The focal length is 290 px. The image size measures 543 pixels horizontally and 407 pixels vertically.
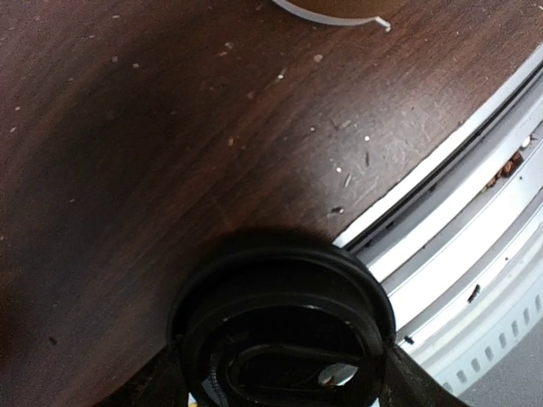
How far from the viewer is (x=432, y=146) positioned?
0.332 feet

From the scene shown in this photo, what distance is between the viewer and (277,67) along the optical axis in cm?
9.2

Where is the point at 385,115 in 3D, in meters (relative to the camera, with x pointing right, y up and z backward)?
(0.039, 0.036, -0.098)

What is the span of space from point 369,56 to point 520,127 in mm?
86

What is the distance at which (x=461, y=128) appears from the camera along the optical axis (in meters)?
0.100

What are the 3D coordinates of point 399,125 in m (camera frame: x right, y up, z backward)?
(0.045, 0.033, -0.099)

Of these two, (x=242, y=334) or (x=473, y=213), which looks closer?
(x=242, y=334)

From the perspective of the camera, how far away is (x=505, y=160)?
4.10 inches

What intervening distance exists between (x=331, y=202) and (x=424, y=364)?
103mm

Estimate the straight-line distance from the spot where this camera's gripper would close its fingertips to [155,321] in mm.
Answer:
58

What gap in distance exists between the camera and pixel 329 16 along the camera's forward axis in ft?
0.268

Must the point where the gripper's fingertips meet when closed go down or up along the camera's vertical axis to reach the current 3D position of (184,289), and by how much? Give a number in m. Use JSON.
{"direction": "up", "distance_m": 0.026}

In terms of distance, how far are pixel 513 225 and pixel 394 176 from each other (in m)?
0.077

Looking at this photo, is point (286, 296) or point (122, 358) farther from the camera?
point (122, 358)

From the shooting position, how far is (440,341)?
120 millimetres

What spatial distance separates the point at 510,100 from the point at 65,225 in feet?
0.692

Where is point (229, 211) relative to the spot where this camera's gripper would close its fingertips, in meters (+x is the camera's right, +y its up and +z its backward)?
(-0.019, 0.052, -0.009)

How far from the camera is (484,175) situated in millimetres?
105

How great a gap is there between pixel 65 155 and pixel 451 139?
159 mm

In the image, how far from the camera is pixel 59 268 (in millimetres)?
103

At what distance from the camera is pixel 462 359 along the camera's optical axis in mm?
125

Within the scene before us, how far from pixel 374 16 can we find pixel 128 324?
0.165 meters

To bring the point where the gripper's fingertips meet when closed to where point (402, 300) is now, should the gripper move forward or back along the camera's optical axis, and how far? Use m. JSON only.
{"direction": "forward", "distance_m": 0.021}

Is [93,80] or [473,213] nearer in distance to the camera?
[93,80]

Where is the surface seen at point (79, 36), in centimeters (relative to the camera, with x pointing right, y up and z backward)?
(-8.2, 7.2, -8.2)
